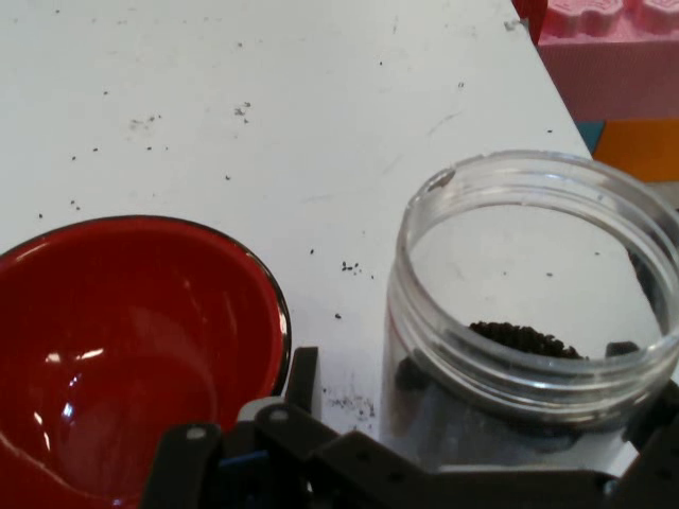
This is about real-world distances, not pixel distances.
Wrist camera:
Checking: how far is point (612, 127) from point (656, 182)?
18.1 cm

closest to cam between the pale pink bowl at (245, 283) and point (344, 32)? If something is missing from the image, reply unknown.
unknown

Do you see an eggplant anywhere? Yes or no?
no

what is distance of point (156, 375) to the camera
31.8 cm

